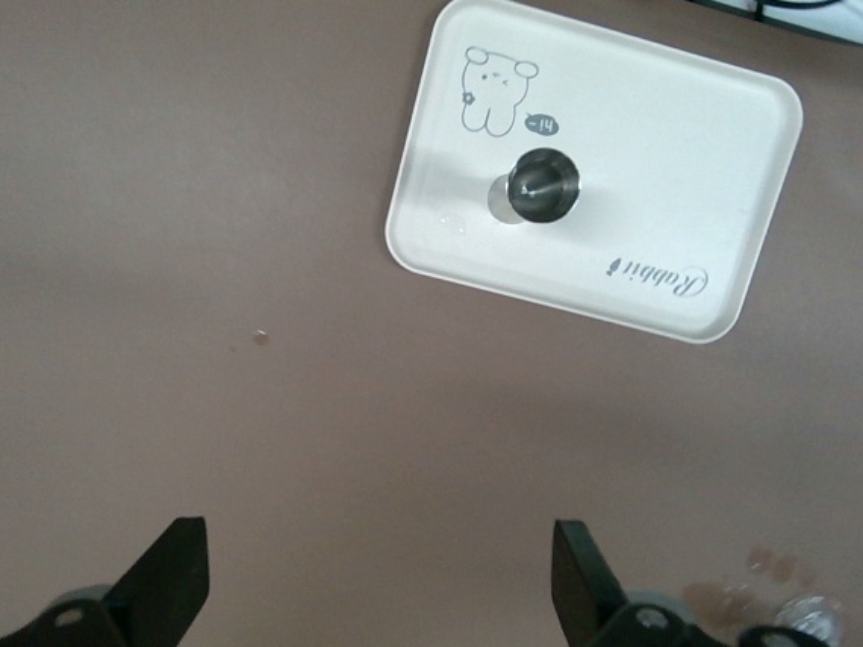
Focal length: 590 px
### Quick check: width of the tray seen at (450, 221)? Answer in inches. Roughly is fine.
12 inches

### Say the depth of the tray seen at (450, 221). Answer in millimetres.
488 millimetres

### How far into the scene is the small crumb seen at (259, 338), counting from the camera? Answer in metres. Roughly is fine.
0.50 metres

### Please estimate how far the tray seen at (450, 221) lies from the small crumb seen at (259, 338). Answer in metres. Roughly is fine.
0.19 metres

